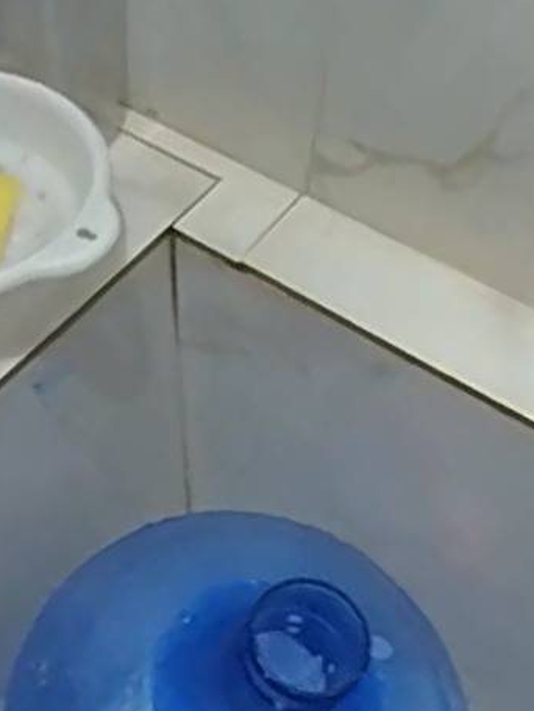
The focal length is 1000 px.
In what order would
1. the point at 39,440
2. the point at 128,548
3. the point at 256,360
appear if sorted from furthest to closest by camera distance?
the point at 256,360 > the point at 39,440 > the point at 128,548

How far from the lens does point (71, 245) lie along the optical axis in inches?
22.69

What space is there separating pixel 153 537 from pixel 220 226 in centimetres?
23.6

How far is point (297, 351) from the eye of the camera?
80.2 cm

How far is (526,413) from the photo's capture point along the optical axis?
2.043 feet

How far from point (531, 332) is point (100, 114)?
34.4 centimetres

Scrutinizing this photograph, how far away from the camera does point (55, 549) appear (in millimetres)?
738

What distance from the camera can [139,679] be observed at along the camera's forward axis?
1.610 feet

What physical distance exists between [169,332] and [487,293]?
9.24 inches

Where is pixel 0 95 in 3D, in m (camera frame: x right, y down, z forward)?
(-0.173, -0.168, 0.646)

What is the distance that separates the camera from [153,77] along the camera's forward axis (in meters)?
0.742

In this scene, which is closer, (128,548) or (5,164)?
(128,548)

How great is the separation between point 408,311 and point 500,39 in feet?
0.598

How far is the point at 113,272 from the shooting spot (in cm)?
67.0

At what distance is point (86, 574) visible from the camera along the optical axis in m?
0.563

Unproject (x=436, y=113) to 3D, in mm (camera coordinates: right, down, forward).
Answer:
(104, -149, 625)

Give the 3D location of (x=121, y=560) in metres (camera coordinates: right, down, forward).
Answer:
(-0.083, 0.117, 0.564)

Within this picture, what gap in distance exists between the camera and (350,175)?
2.277 feet

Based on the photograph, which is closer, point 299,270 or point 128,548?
point 128,548

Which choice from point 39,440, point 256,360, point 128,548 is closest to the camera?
point 128,548

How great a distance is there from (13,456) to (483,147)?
0.355m

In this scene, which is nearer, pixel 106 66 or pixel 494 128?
pixel 494 128

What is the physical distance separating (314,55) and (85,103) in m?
0.171
